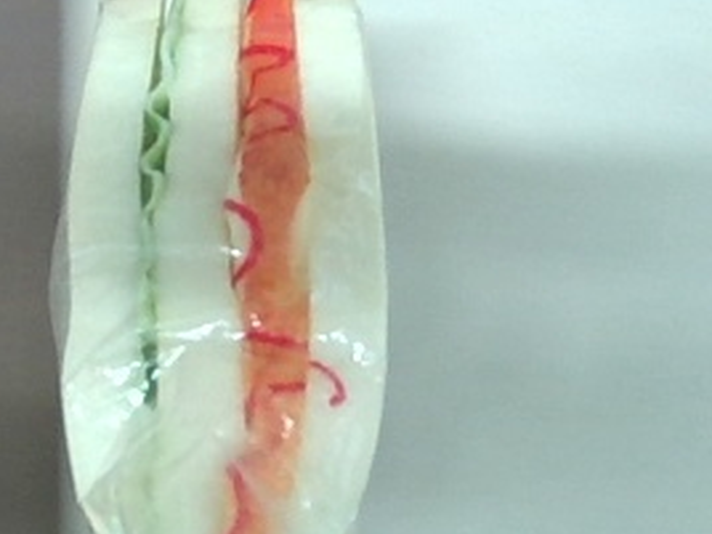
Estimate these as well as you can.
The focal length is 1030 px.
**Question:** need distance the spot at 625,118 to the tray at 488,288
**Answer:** I can't see the tray here.

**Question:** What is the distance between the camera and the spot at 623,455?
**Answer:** 12.3 inches

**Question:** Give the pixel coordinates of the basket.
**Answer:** I can't see the basket here.

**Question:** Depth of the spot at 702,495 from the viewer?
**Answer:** 12.5 inches

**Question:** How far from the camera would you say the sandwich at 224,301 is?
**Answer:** 5.5 inches

